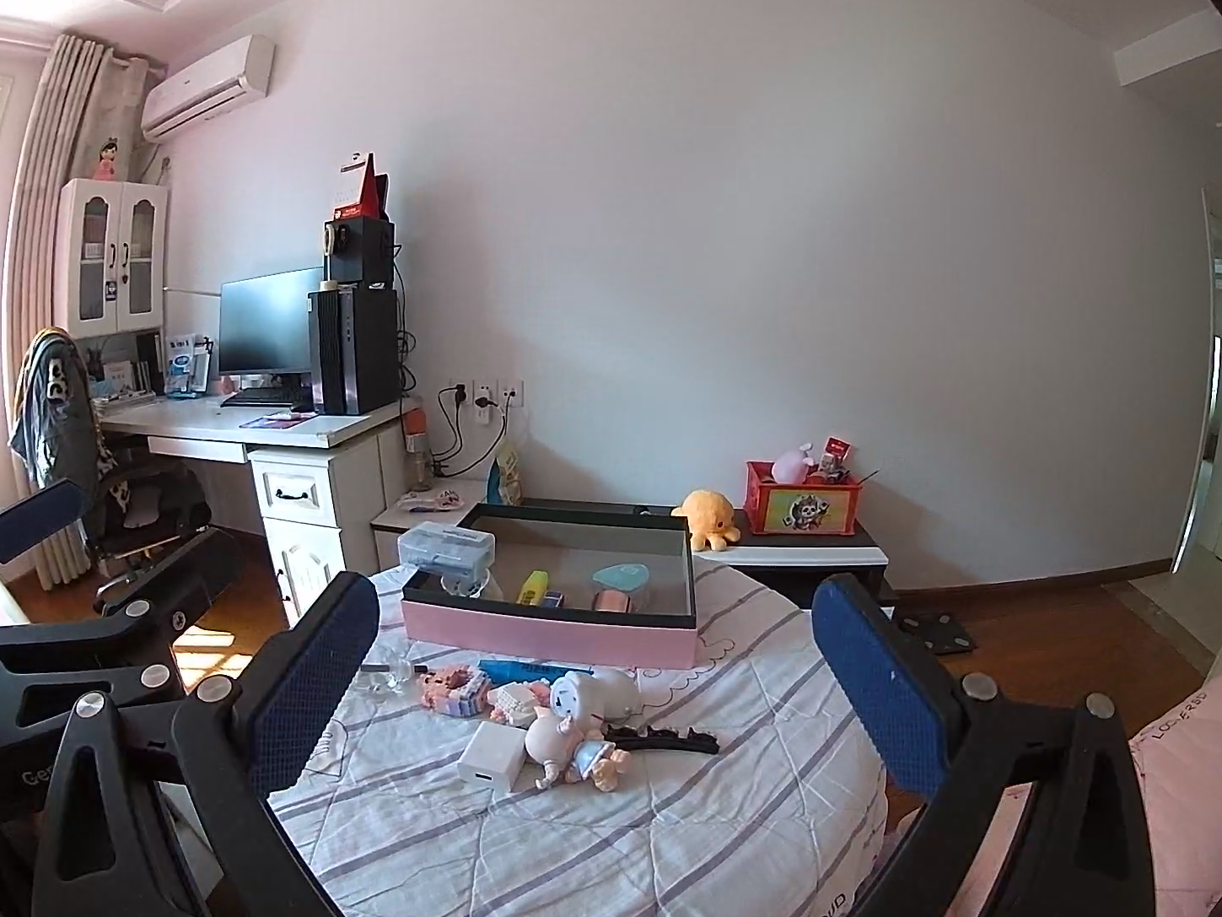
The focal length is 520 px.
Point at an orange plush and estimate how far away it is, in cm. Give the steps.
Position in the image: (707, 516)
Edge pixels: (690, 492), (726, 550)
Size in pixels = √((726 - 690)² + (550 - 492)²) = 68 px
Physical size ≈ 18.8 cm
Distance = focal length · physical size / size in pixels = 520 · 18.8 / 68 = 143.8 cm
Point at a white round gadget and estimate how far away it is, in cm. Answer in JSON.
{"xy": [594, 693], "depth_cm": 34.9}
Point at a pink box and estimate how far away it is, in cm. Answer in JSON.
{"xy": [551, 630], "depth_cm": 44.2}
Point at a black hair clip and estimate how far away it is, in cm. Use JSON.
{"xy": [661, 740], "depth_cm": 33.6}
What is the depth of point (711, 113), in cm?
140.3
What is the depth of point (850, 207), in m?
1.41
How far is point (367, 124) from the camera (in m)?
1.53
